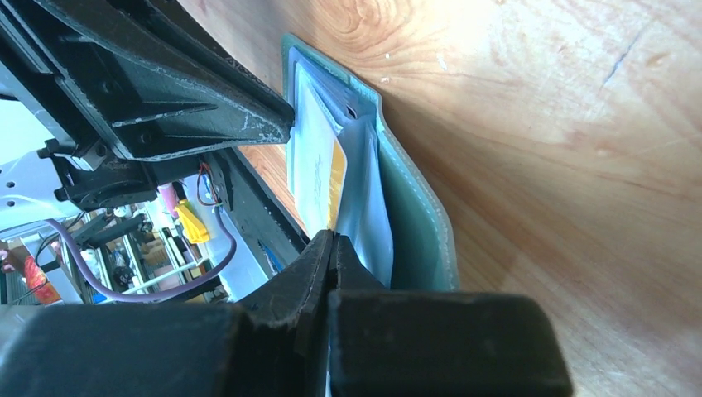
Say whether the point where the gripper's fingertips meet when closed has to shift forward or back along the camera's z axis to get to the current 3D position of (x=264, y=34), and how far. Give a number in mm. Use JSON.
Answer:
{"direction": "forward", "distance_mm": 50}

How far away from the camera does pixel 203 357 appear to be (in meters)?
0.031

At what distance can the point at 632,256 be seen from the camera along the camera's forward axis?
0.269 feet

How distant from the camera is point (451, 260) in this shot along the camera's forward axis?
0.117 m

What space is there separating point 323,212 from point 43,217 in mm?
351

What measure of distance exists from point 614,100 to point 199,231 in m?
0.787

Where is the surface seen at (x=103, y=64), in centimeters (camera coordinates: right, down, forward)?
(-10.7, -5.8, 15.4)

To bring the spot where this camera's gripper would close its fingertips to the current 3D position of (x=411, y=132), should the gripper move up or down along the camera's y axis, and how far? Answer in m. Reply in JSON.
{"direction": "up", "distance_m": 0.041}

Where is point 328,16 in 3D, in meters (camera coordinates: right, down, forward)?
(-0.008, -0.074, 0.145)

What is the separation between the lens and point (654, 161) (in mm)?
72

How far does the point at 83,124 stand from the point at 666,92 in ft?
0.704

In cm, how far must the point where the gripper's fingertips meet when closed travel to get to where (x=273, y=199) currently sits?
18.8

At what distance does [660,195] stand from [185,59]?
0.166 meters

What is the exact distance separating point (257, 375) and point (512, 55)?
8.9cm

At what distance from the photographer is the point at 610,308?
0.297 ft

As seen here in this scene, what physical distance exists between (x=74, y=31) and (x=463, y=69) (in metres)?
0.148

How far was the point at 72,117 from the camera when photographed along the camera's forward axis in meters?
0.165

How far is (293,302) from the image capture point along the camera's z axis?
76mm

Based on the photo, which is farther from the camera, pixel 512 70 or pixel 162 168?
pixel 162 168

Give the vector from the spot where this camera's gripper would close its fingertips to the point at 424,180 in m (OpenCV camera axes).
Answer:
(0.033, -0.024, -0.026)

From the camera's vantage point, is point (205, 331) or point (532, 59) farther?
point (532, 59)

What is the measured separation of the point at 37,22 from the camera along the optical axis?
0.426 ft

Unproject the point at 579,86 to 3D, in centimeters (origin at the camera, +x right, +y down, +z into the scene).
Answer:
(5.1, -2.5, 7.8)

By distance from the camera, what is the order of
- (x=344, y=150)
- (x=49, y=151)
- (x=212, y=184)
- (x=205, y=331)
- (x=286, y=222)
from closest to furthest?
(x=205, y=331) → (x=344, y=150) → (x=286, y=222) → (x=49, y=151) → (x=212, y=184)

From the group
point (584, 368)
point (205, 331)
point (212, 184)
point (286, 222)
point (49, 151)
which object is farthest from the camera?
point (212, 184)

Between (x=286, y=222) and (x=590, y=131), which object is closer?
(x=590, y=131)

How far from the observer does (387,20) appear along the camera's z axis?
11.9 centimetres
